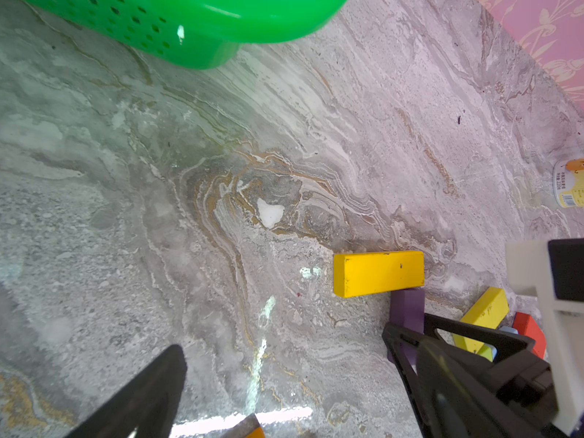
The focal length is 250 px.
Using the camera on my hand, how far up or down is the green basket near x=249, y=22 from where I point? up: 0.104 m
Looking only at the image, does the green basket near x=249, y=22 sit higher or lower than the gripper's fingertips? higher
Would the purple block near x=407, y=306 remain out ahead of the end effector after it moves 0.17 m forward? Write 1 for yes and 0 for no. 0
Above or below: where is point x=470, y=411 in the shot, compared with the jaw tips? below
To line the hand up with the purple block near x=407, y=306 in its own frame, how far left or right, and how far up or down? right: 0.092 m / down: 0.074 m
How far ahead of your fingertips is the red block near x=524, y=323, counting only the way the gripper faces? 0.157 m
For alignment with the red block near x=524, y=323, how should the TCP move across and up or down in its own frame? right: 0.284 m / down: 0.167 m
